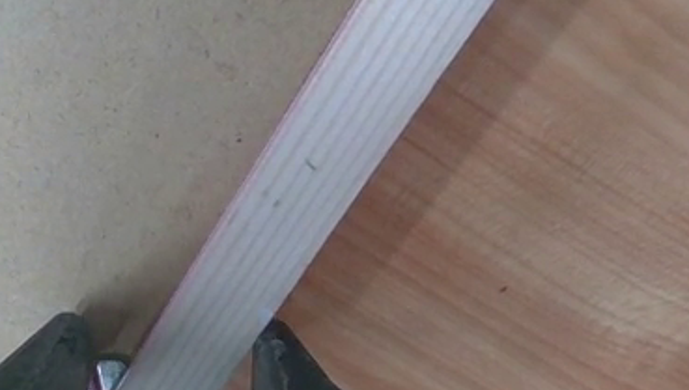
real distance pixel (96, 370) to pixel (495, 379):
7.4 centimetres
pixel (495, 379) distance from viewpoint:
15.4 centimetres
pixel (590, 211) z distance from camera:
14.4 centimetres
depth to pixel (96, 370):
14.2 centimetres
